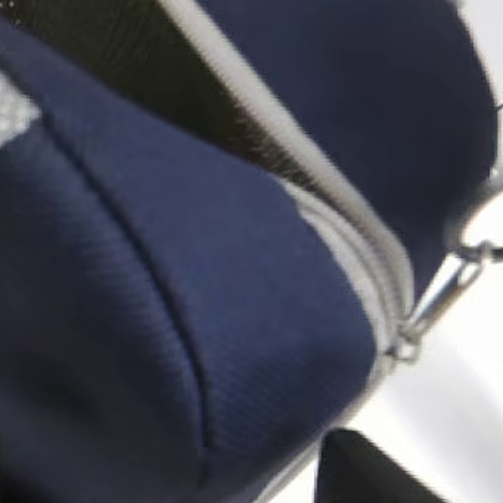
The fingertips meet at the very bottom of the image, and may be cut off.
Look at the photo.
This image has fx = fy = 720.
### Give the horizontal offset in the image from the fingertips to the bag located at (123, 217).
0.5 centimetres left

